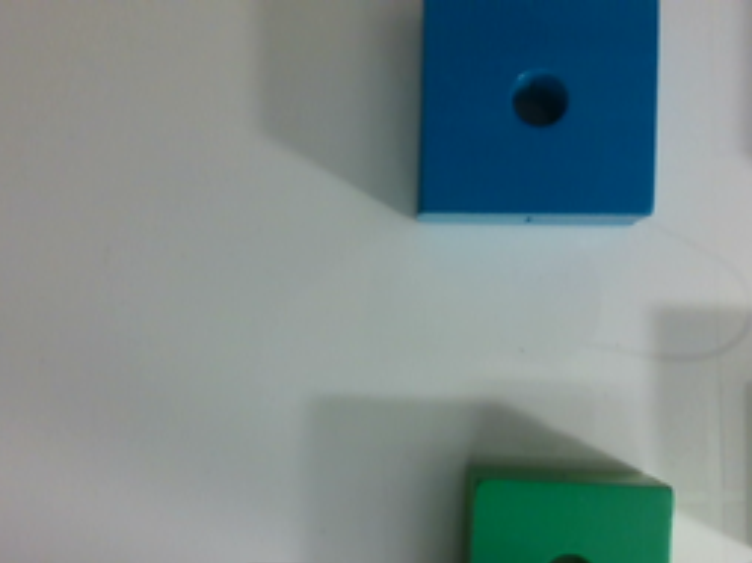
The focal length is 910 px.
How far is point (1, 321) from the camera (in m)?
0.304
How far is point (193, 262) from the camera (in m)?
0.304
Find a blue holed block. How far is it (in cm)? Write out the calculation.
Pixel: (543, 87)
Endpoints: (424, 112), (655, 112)
Apparent span = 655 − 424 = 231 px
True span ≈ 6.9 cm
Depth = focal length × true span ÷ apparent span = 910 × 6.9 ÷ 231 = 27.2 cm
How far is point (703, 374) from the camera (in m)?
0.304
